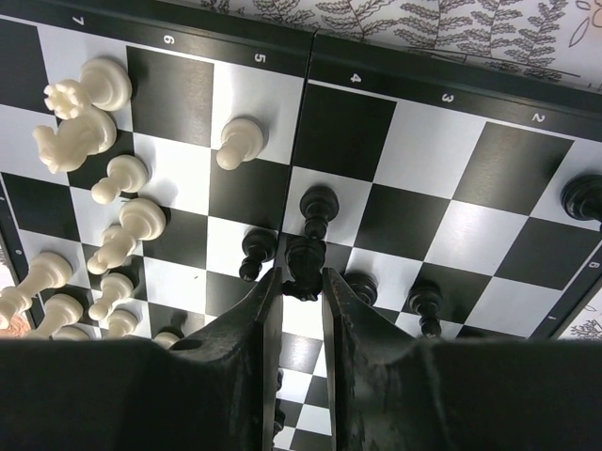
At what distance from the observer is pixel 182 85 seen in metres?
0.131

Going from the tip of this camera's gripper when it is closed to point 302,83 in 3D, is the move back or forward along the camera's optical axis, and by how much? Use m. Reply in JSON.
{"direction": "back", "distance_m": 0.023}

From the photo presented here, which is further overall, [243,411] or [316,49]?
[316,49]

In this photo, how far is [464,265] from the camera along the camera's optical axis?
15.9 cm

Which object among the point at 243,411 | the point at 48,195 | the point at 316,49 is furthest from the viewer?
the point at 48,195

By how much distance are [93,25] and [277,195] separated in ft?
0.285

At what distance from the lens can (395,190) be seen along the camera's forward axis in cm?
14.4

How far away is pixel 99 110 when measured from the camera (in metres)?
0.136

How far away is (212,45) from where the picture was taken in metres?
0.123

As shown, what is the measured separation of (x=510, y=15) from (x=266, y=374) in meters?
0.142

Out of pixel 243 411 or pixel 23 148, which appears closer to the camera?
pixel 243 411

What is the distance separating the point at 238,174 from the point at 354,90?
0.055 metres

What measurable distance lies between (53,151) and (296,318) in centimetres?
12.7

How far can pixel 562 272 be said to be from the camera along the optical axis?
15.6cm

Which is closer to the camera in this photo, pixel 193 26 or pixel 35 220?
pixel 193 26

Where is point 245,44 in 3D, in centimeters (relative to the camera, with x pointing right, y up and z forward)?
(-2.0, 6.2, 12.2)

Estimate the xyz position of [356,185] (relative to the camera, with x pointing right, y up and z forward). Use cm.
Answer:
(2.0, 1.7, 14.5)

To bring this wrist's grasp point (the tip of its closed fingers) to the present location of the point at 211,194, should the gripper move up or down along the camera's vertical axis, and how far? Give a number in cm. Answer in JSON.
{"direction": "up", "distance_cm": 3.4}

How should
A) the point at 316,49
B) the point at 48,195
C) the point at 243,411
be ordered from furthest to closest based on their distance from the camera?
the point at 48,195, the point at 316,49, the point at 243,411

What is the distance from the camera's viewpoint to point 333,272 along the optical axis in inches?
5.57

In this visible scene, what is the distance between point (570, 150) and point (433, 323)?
3.24 inches

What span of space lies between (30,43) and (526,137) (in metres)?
0.178

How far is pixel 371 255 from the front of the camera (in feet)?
0.532

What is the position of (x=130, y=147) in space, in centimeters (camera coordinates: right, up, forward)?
(-7.0, 3.3, 14.7)

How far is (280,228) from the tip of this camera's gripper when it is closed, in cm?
2.4

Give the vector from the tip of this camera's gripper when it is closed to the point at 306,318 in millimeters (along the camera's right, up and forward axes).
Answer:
(2, -26, 39)

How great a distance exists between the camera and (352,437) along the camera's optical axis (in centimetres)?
7.8
